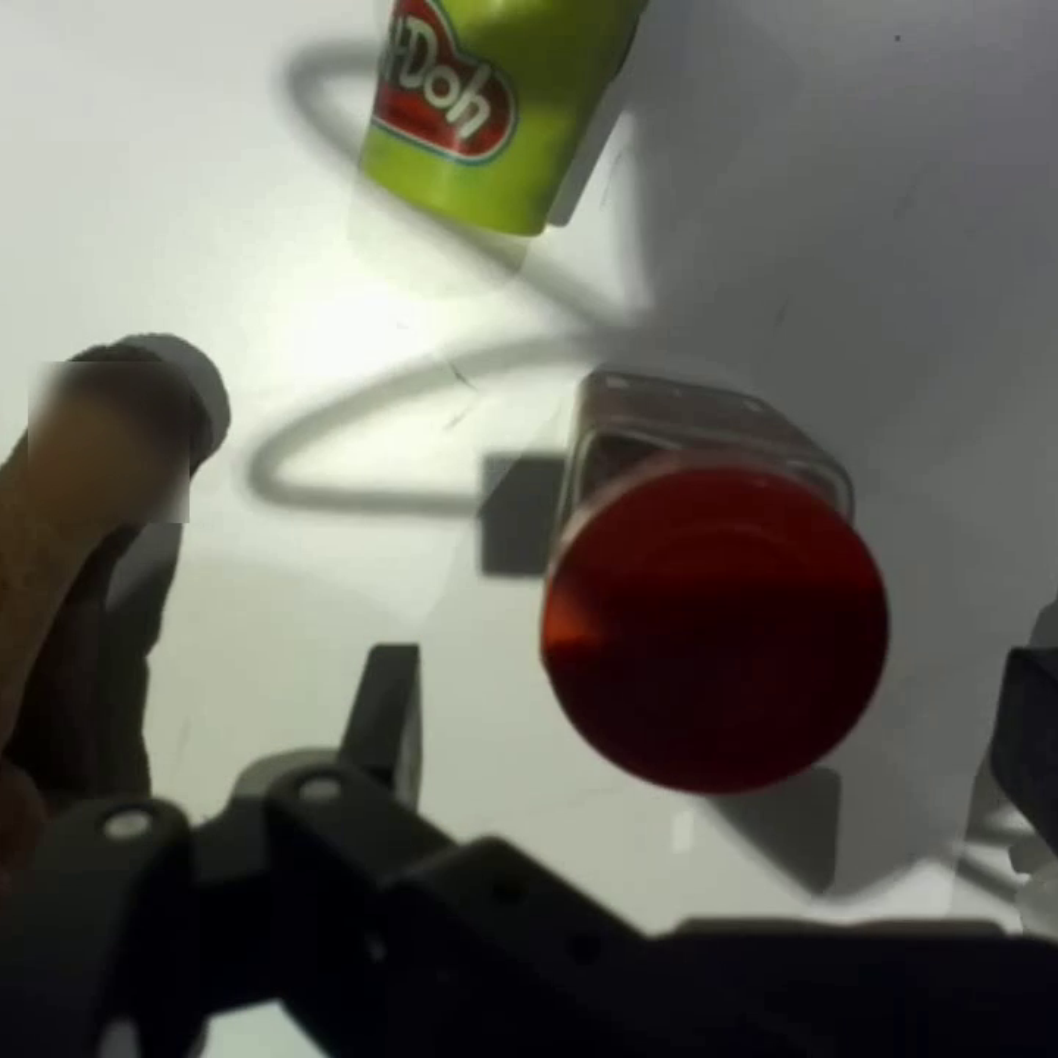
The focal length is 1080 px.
Input: Does the right side of the frame lie nearer to the red lid than the left side does?
Output: Yes.
Input: If the photo were rotated 180 degrees, which side would the red lid end up on, left or right?
Output: Left.
